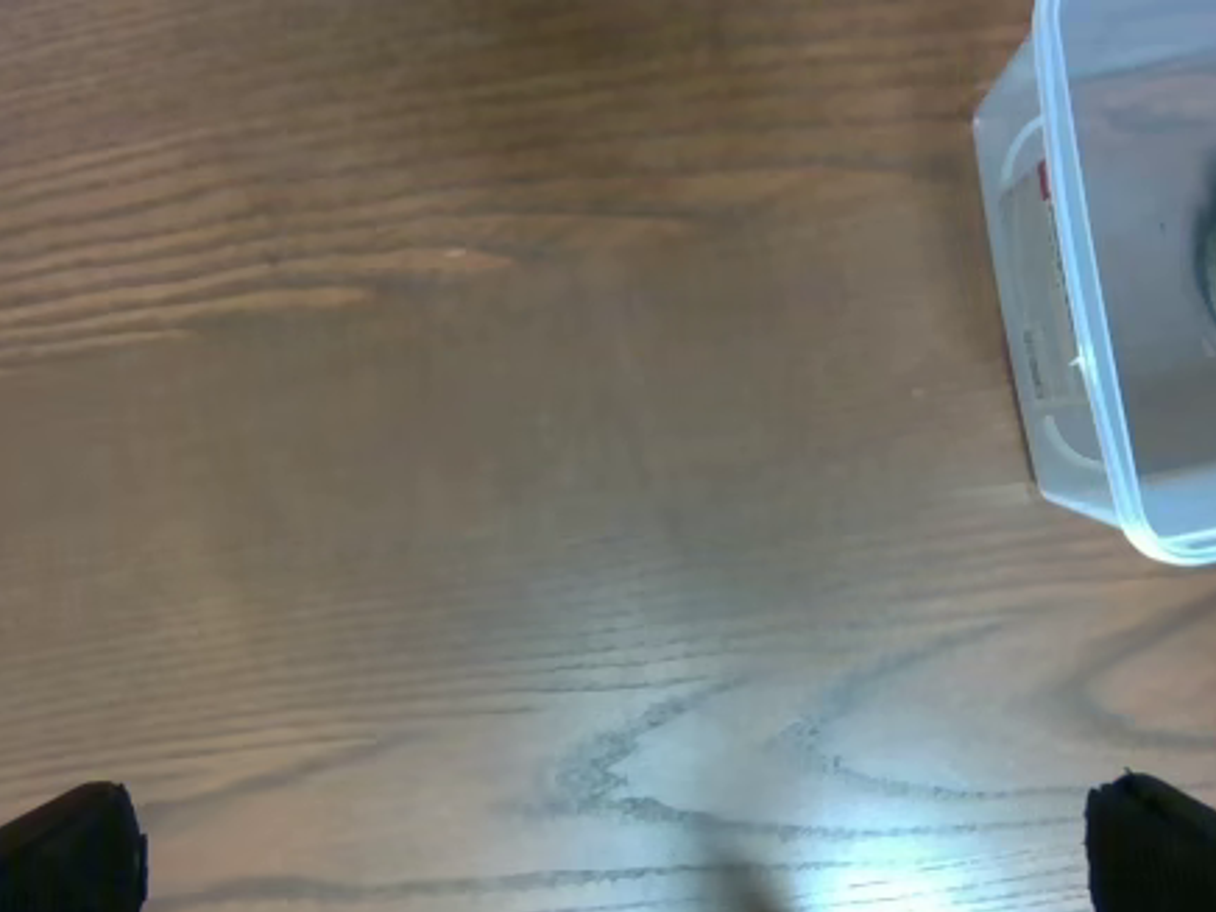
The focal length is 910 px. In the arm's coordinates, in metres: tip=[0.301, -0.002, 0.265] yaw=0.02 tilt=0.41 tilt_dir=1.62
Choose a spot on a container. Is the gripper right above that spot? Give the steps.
Container: at (1091, 419)
Going straight down, the gripper lands at: (657, 557)
Offset right in the image ≈ 0.136 m
Offset up in the image ≈ 0.054 m
Image right, in the arm's axes = (cos(yaw), sin(yaw)) = (cos(0.02), sin(0.02)) = (1.000, 0.020)
Image up, in the arm's axes = (-sin(yaw), cos(yaw)) = (-0.020, 1.000)
Move = offset right × image right + offset up × image up = 0.136 × (1.000, 0.020) + 0.054 × (-0.020, 1.000) = (0.135, 0.057) m
Goal = tip + move = (0.301, -0.002) + (0.135, 0.057) = (0.436, 0.055) m
Length of the move = √(0.135² + 0.057²) = 0.147 m
Lined up (within 0.02 m)? 0.147 ≥ 0.02, so no
